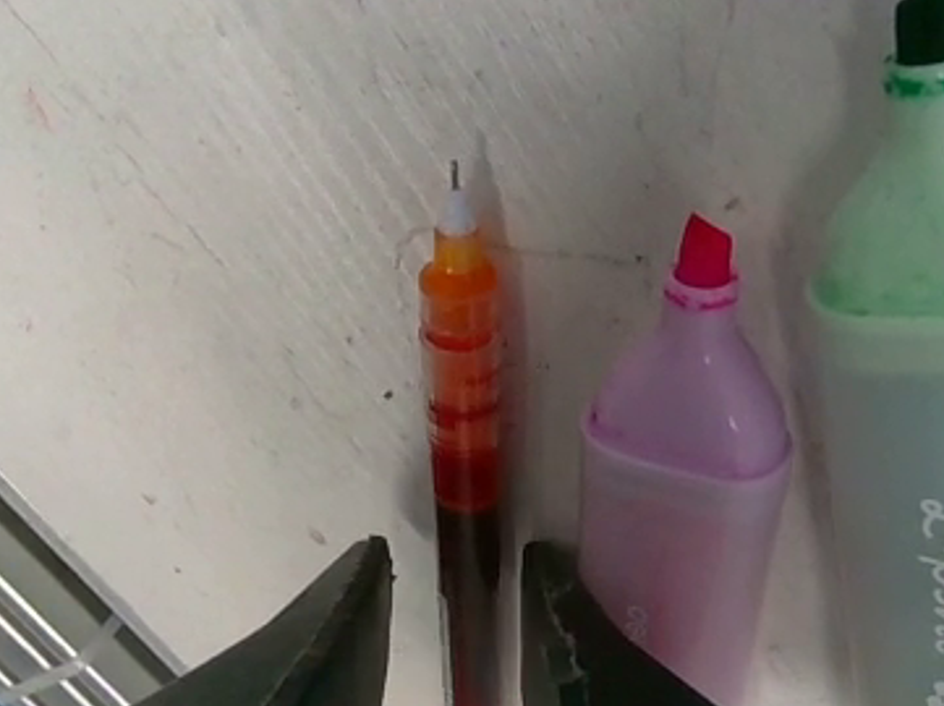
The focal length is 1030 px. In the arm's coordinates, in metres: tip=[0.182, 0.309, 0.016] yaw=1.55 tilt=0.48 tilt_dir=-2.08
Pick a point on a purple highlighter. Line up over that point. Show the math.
Purple highlighter: pixel (686, 424)
Going straight down, the gripper lands at: (454, 566)
Offset right in the picture ≈ 0.032 m
Offset up in the picture ≈ 0.042 m
Picture right, in the arm's axes = (cos(yaw), sin(yaw)) = (cos(1.55), sin(1.55)) = (0.021, 1.000)
Picture up, in the arm's axes = (-sin(yaw), cos(yaw)) = (-1.000, 0.021)
Move = offset right × picture right + offset up × picture up = 0.032 × (0.021, 1.000) + 0.042 × (-1.000, 0.021) = (-0.041, 0.033) m
Goal = tip + move = (0.182, 0.309) + (-0.041, 0.033) = (0.141, 0.342) m
Distance to move = √((-0.041)² + 0.033²) = 0.053 m
Already lined up (within 0.02 m)? 0.053 ≥ 0.02, so no
